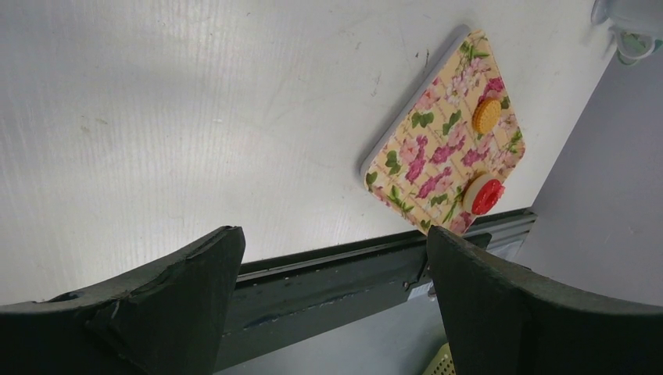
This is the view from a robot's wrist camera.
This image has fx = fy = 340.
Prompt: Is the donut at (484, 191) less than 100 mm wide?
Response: Yes

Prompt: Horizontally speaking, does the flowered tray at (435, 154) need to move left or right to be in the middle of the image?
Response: Left

